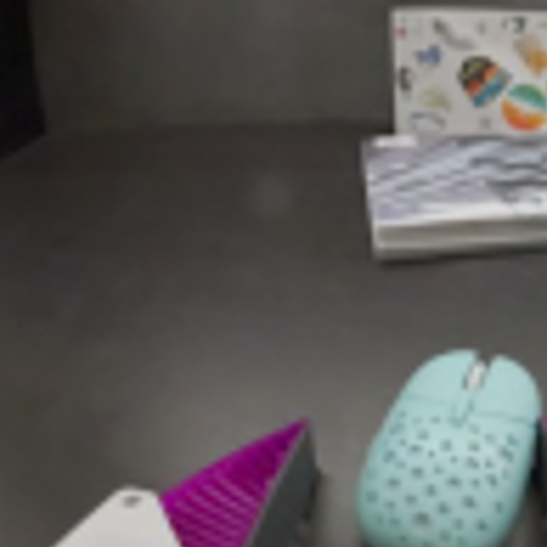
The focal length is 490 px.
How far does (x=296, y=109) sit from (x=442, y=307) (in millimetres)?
446

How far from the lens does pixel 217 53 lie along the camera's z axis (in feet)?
2.123

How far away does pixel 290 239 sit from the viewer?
0.371 meters

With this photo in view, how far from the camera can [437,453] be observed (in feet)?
0.437

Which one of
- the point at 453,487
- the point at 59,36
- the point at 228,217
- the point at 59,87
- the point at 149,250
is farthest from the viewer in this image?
the point at 59,87

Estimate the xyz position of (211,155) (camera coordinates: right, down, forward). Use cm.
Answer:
(-7.8, -13.8, 57.8)

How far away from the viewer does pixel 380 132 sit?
56.7cm

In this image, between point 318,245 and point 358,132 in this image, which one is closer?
point 318,245

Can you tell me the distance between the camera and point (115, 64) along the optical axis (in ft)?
2.395

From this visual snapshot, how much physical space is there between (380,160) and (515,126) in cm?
17.6

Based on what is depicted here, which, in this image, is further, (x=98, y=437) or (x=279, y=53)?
(x=279, y=53)

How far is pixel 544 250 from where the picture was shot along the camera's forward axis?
302 mm

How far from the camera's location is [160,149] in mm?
638

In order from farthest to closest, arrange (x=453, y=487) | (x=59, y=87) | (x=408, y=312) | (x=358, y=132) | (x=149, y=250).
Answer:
1. (x=59, y=87)
2. (x=358, y=132)
3. (x=149, y=250)
4. (x=408, y=312)
5. (x=453, y=487)

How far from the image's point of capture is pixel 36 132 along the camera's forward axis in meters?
0.860

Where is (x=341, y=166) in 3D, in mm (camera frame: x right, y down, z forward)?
(66, -108, 490)

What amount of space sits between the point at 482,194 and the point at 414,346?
0.175 metres

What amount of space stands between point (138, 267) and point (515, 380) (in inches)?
11.36

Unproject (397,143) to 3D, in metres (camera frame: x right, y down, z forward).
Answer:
(0.124, -0.134, 0.485)

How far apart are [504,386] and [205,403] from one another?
0.476ft

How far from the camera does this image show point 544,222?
30.7cm

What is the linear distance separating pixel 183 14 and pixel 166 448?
2.027 feet

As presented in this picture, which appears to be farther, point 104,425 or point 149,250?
point 149,250
